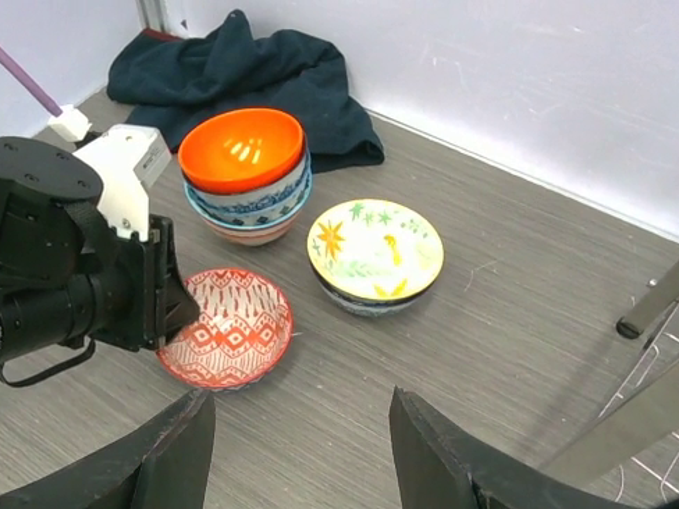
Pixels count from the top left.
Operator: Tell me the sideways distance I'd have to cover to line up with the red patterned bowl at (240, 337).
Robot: Left: 5.9cm.
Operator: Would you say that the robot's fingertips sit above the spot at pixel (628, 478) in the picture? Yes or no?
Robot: Yes.
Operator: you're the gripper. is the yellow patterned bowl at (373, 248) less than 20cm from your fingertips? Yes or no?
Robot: No.
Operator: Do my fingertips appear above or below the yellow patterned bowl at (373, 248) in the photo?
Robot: Below.
